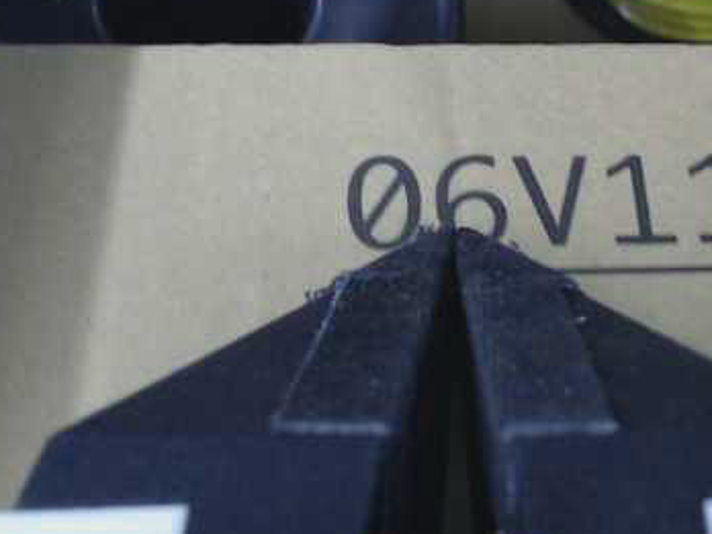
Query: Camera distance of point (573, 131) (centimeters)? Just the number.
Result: 17.8
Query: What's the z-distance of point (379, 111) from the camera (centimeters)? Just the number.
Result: 18.0
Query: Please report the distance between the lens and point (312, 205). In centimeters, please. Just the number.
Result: 17.3
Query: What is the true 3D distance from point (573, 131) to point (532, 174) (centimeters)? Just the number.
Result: 0.9
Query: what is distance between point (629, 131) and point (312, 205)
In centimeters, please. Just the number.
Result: 4.4
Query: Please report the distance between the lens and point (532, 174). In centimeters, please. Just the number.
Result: 17.5
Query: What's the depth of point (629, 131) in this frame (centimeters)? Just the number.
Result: 17.8
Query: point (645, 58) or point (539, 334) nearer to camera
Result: point (539, 334)
